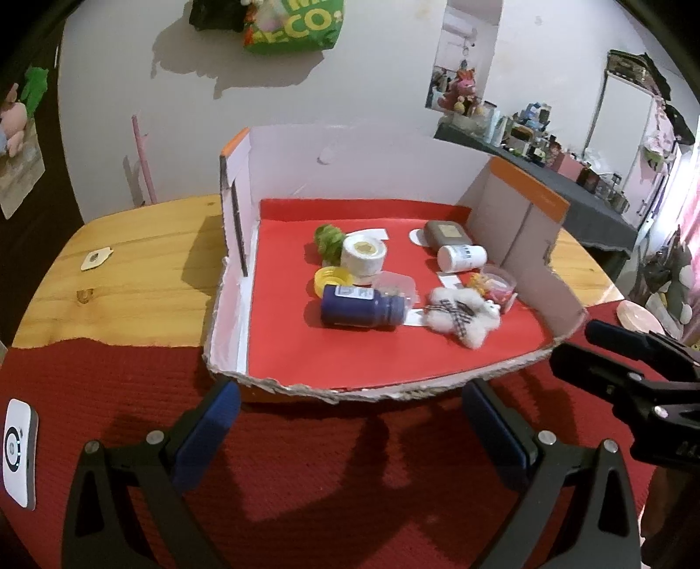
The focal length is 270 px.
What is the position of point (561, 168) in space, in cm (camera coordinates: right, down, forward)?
(106.4, -68.2, 90.7)

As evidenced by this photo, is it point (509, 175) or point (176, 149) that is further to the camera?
point (176, 149)

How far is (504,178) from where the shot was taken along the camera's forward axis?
9.62 inches

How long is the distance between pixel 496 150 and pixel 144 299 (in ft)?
3.40

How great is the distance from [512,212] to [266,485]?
12.82 inches

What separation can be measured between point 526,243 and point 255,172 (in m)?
0.28

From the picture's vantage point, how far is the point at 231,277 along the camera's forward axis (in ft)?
0.55

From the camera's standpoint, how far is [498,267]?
25.3 centimetres

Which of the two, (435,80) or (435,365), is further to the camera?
(435,80)

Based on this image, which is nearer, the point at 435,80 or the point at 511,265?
the point at 511,265

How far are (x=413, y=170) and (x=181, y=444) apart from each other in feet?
1.00

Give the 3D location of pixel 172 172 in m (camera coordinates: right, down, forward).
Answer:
(-0.781, -0.573, 0.881)

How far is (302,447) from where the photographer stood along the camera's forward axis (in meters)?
0.13

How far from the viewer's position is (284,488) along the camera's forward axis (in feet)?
0.38

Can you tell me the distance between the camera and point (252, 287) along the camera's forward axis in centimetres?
21.0

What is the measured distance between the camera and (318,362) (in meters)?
0.17

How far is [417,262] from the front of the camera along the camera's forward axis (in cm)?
26.1

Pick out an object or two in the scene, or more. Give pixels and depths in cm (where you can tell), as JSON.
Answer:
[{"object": "white pill bottle", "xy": [462, 258], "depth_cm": 23.8}, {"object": "grey case", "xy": [449, 233], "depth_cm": 26.8}, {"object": "green toy", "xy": [327, 239], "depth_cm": 22.1}, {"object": "open cardboard box", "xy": [289, 175], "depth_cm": 24.4}, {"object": "white jar", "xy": [364, 256], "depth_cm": 20.5}, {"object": "yellow lid", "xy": [331, 278]}]
